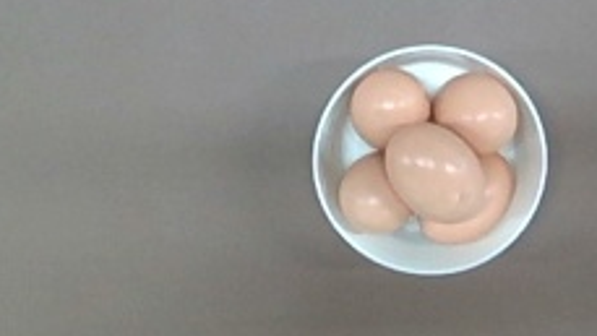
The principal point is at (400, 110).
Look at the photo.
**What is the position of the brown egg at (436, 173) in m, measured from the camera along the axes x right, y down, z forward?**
(0.017, 0.030, 0.482)

